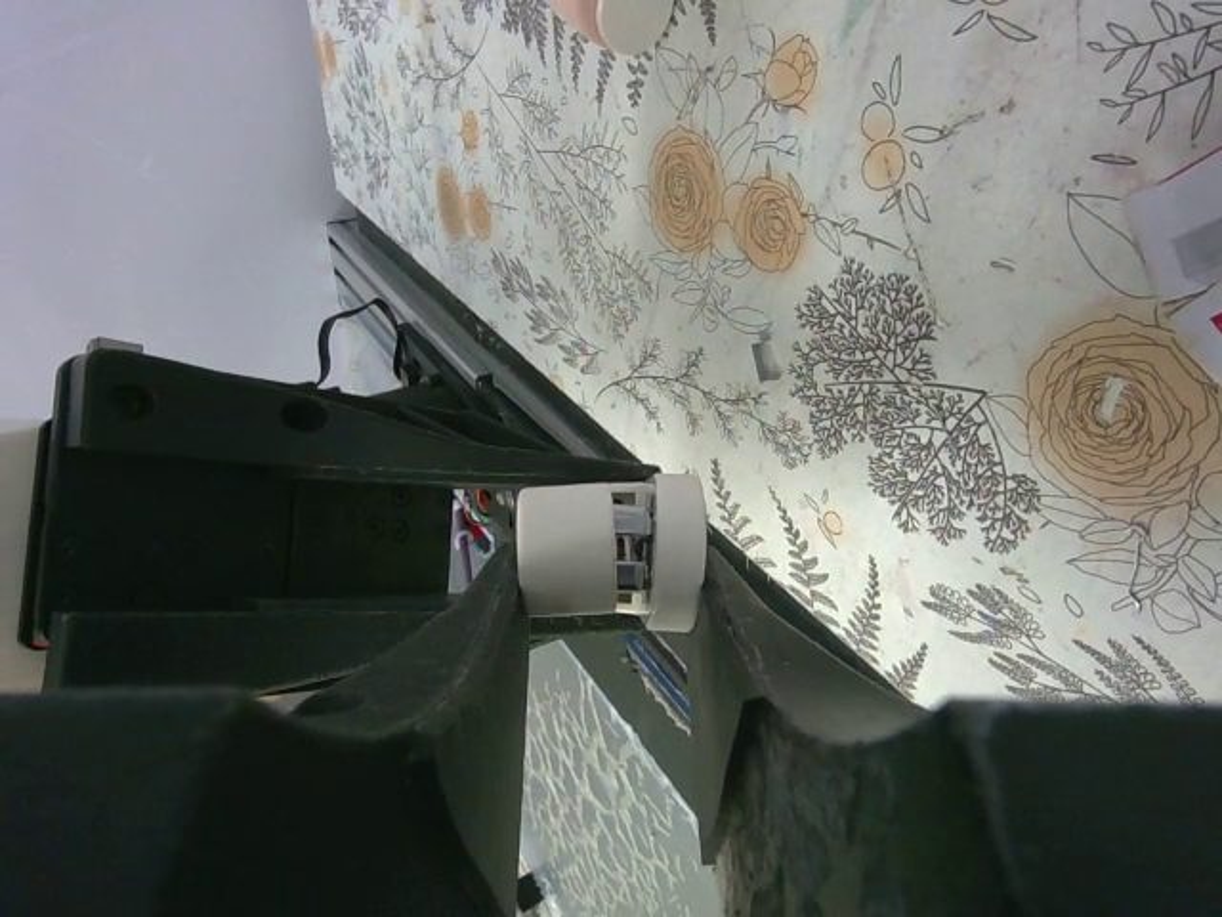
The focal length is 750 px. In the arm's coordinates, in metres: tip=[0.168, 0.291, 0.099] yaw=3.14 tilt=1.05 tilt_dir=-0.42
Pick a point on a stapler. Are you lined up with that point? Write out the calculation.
Stapler: pixel (583, 554)
Spot straight below the gripper: (924, 445)
Offset right in the image ≈ 0.012 m, ignoring height (the point only appears left of the landing spot because of the viewpoint)
Offset up in the image ≈ 0.014 m, ignoring height (the point only appears below the landing spot because of the viewpoint)
Image right, in the arm's axes = (cos(yaw), sin(yaw)) = (cos(3.14), sin(3.14)) = (-1.000, 0.002)
Image up, in the arm's axes = (-sin(yaw), cos(yaw)) = (-0.002, -1.000)
Move = offset right × image right + offset up × image up = 0.012 × (-1.000, 0.002) + 0.014 × (-0.002, -1.000) = (-0.012, -0.014) m
Goal = tip + move = (0.168, 0.291) + (-0.012, -0.014) = (0.156, 0.277) m
Length of the move = √((-0.012)² + (-0.014)²) = 0.018 m
Lined up (within 0.02 m)? 0.018 < 0.02, so yes
